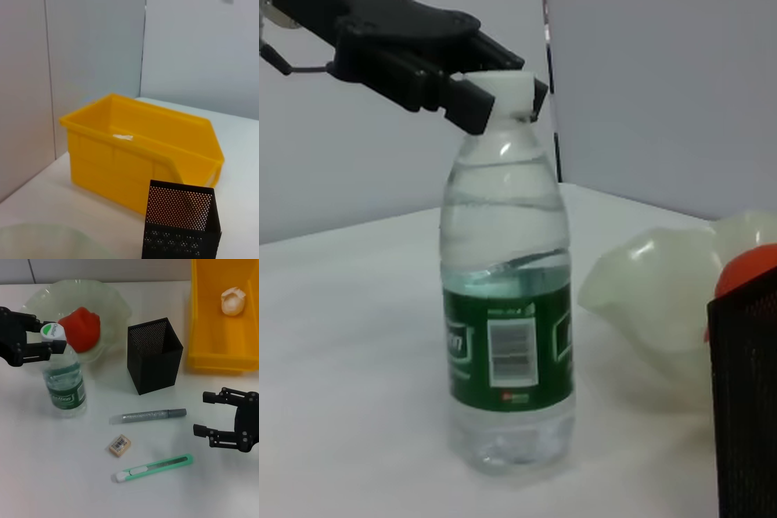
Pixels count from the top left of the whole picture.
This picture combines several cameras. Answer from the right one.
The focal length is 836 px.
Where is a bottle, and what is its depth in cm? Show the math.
Location: (506, 333)
Edges: (499, 72), (511, 469)
Apparent size = sqrt((511 - 499)^2 + (469 - 72)^2) = 397 px
True size ≈ 18.5 cm
Depth = focal length * true size / apparent size = 836 * 18.5 / 397 = 39.0 cm
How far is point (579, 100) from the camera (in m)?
0.911
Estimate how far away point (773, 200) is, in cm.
68.9
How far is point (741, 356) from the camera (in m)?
0.277
